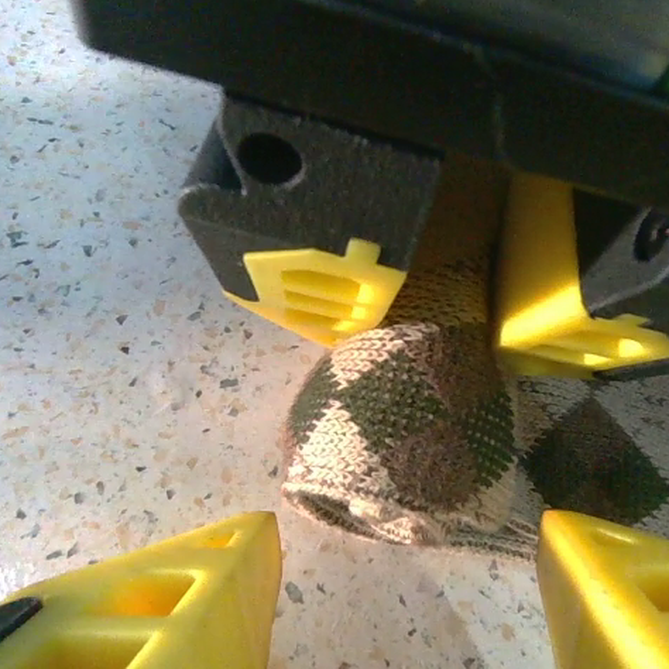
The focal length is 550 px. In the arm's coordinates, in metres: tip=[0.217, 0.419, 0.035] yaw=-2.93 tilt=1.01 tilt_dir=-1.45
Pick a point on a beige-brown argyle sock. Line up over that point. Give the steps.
Beige-brown argyle sock: at (414, 415)
Where the gripper would land: (409, 541)
Offset right in the image ≈ -0.002 m
Offset up in the image ≈ 0.015 m
Image right, in the arm's axes = (cos(yaw), sin(yaw)) = (cos(-2.93), sin(-2.93)) = (-0.978, -0.210)
Image up, in the arm's axes = (-sin(yaw), cos(yaw)) = (0.210, -0.978)
Move = offset right × image right + offset up × image up = -0.002 × (-0.978, -0.210) + 0.015 × (0.210, -0.978) = (0.005, -0.014) m
Target = tip + move = (0.217, 0.419) + (0.005, -0.014) = (0.222, 0.405) m
Distance to move = √(0.005² + (-0.014)²) = 0.015 m
Lined up before moving (within 0.02 m)? 0.015 < 0.02, so yes
